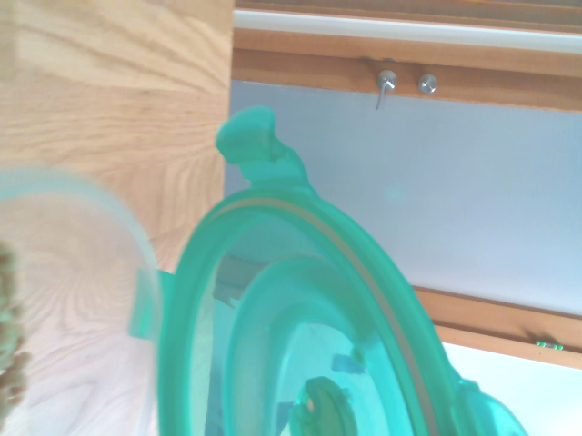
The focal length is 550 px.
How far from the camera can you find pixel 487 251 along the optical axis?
199.2cm

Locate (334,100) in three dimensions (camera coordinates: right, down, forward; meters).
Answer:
(0.162, -0.436, 2.135)

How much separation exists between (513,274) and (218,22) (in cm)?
176.6

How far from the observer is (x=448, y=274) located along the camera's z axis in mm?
2031

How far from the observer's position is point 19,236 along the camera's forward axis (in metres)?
0.30

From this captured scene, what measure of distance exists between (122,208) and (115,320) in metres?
0.08

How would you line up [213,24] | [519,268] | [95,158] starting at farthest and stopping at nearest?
[519,268] > [213,24] > [95,158]

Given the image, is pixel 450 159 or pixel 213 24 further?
pixel 450 159

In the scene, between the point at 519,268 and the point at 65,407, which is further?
the point at 519,268

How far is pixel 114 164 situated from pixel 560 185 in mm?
1884

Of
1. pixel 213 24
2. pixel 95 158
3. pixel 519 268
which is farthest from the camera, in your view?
pixel 519 268

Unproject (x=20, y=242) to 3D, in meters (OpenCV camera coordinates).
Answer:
(-0.146, 0.016, 0.300)

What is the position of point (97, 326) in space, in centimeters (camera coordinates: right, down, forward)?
(-13.3, 7.8, 37.9)

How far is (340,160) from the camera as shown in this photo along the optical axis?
2.13m

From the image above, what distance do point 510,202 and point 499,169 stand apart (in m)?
0.12

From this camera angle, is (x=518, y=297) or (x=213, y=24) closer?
(x=213, y=24)

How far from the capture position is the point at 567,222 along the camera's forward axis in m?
1.93

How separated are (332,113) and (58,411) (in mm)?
1879

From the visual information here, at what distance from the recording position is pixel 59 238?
1.080ft

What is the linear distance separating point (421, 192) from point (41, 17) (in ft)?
6.08

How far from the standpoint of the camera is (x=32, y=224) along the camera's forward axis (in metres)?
0.31

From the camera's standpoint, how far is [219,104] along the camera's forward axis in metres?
0.50

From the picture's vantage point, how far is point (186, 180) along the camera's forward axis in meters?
0.46
